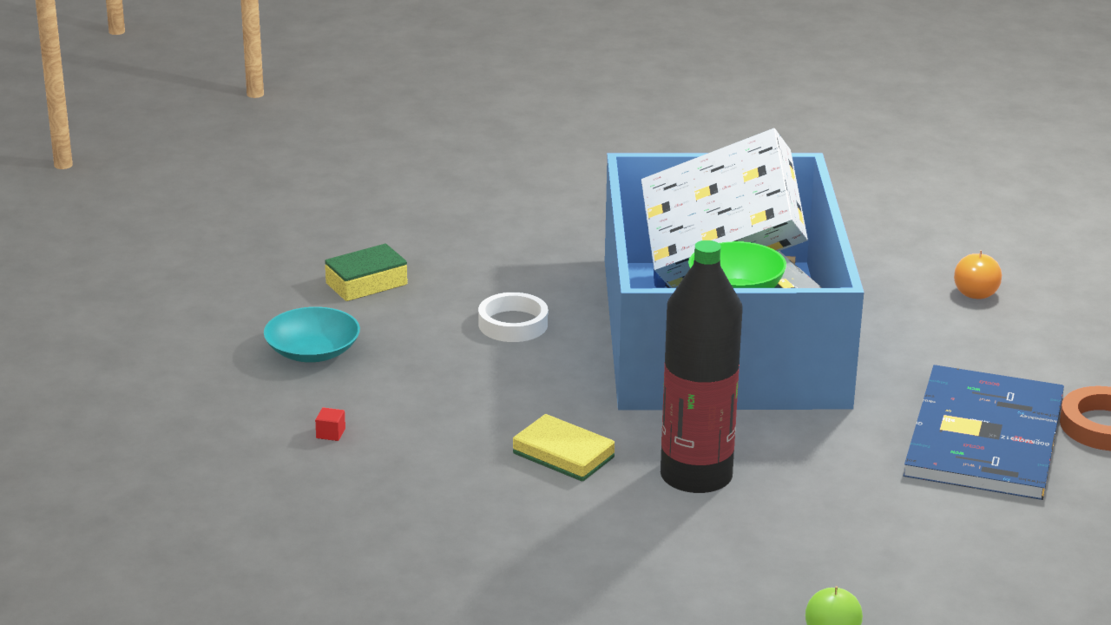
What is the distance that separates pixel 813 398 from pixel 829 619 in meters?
0.49

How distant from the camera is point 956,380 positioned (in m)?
2.83

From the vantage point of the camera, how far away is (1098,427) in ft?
8.94

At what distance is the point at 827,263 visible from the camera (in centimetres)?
294.0

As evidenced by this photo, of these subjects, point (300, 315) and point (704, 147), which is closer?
point (300, 315)

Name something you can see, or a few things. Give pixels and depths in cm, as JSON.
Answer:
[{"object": "sponge", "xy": [365, 272], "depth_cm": 302.7}, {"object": "bottle", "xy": [701, 377], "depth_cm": 255.4}]

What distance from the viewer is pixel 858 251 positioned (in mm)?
3176

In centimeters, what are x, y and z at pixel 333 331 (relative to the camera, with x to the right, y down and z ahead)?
(-29.6, 2.5, 294.3)

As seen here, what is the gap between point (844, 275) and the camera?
9.160 ft

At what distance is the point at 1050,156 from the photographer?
3458 millimetres

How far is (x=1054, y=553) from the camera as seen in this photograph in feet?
8.32

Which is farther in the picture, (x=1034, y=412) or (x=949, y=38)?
(x=949, y=38)

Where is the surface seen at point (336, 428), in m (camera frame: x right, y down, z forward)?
(-0.270, 0.143, 2.715)

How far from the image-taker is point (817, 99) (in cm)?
364.1

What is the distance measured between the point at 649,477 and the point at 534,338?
361 millimetres

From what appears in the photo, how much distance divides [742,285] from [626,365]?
178mm

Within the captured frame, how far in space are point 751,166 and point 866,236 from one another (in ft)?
1.18
